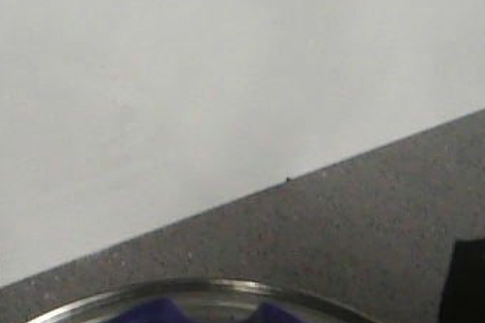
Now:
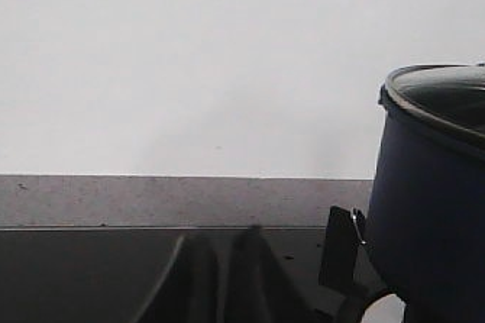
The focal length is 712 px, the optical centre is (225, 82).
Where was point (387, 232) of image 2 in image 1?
out of view
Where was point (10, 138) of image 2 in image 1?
out of view
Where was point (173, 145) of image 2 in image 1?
out of view
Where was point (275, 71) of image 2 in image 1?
out of view
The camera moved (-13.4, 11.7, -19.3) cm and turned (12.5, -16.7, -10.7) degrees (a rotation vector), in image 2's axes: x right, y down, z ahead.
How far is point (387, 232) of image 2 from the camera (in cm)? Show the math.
Same point in image 1: out of view, so can't triangulate
Estimated depth ≈ 33.2 cm
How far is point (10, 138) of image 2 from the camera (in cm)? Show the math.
Same point in image 1: out of view, so can't triangulate
Estimated depth ≈ 54.3 cm
